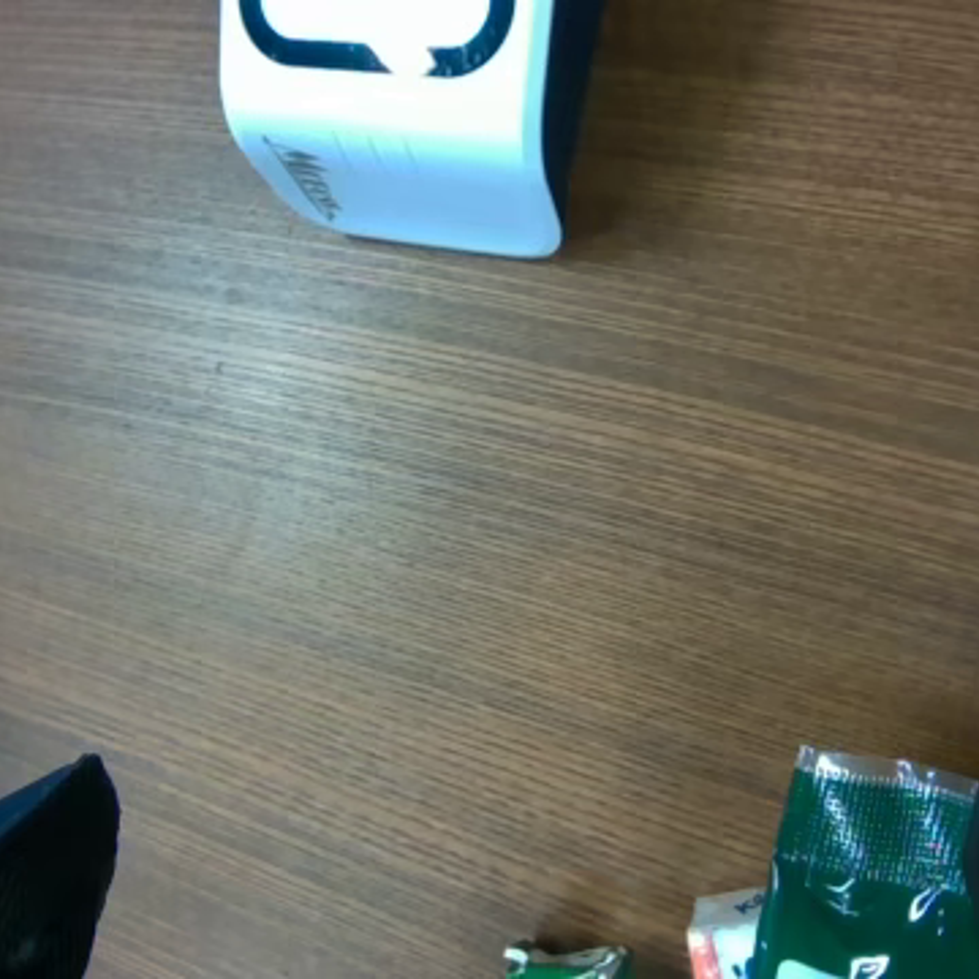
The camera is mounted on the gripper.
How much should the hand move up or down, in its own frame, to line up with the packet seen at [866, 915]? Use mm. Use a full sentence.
For the arm to point straight at the packet seen at [866, 915], its up/down shift in the tool frame is 77 mm down.
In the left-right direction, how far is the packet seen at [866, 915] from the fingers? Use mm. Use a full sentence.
The off-center distance of the packet seen at [866, 915] from the gripper centerline is 64 mm right.
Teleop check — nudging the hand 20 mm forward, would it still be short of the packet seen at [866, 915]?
Yes
